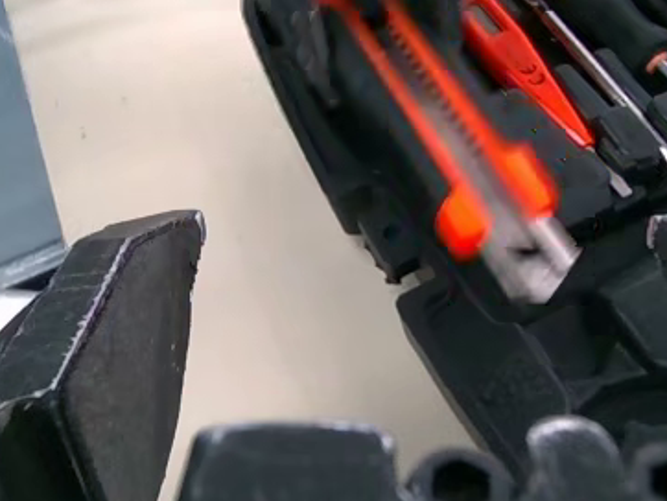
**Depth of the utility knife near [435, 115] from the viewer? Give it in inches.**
approximately 7.6 inches

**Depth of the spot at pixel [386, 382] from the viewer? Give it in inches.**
approximately 8.1 inches

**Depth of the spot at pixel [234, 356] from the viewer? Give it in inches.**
approximately 8.4 inches

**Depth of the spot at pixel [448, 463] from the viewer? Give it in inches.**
approximately 2.1 inches

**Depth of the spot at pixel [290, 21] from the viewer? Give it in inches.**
approximately 8.0 inches

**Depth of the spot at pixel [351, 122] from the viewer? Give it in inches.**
approximately 8.4 inches

